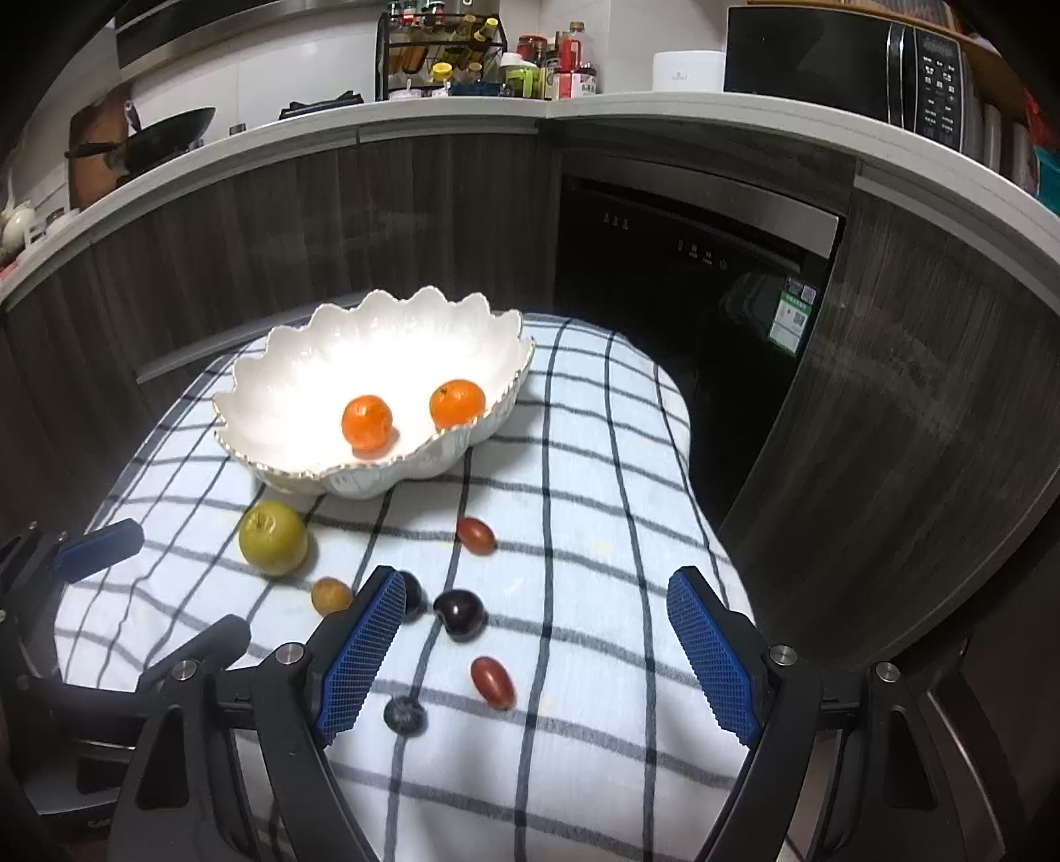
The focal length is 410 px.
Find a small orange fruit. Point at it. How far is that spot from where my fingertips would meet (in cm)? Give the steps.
Where the fingertips would meet: pixel (539, 569), depth ≈ 12.9 cm
Small orange fruit: pixel (458, 402), depth ≈ 30.6 cm
Forward = object depth - fingertip depth = 30.6 - 12.9 = 17.7 cm
Right of the fingertips ≈ -6.0 cm
Down from the fingertips ≈ -7.8 cm
Straight-line distance = sqrt(forward^2 + right^2 + down^2) = sqrt(17.7^2 + (-6.0)^2 + (-7.8)^2) = 20.3 cm
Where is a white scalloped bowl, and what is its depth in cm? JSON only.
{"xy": [391, 348], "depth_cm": 41.3}
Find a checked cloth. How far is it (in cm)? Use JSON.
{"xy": [613, 758], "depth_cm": 15.3}
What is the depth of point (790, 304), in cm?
37.2
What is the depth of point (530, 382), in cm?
39.7
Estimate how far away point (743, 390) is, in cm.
48.9
